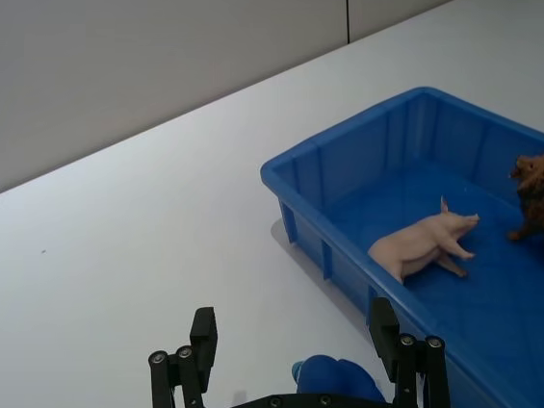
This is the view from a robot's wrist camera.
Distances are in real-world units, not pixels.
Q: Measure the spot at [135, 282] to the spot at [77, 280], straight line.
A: About 0.052 metres apart.
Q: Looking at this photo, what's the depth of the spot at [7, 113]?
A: Estimated at 0.394 metres.
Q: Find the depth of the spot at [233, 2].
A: 0.468 metres, roughly.
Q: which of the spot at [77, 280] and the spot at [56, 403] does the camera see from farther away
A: The spot at [77, 280] is further.
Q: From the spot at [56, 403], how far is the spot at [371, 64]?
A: Roughly 0.517 metres.
